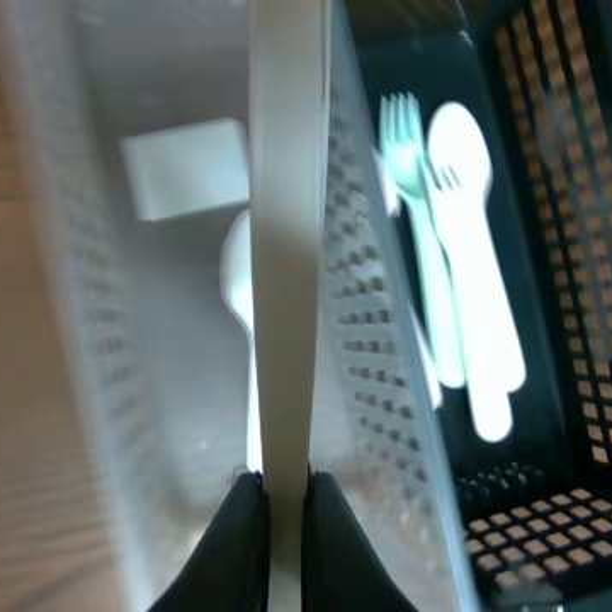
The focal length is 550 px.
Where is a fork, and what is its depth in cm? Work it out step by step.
Location: (400, 111)
Endpoints: (393, 96), (448, 385)
Span in pixels = √((448 - 393)² + (385 - 96)²) = 294 px
Actual span ≈ 16.0 cm
Distance from the camera = focal length · actual span / span in pixels = 550 · 16.0 / 294 = 29.9 cm
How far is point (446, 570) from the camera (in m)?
0.223
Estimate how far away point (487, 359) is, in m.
0.297
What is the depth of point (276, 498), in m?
0.080
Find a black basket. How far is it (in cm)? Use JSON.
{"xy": [597, 504], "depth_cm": 28.0}
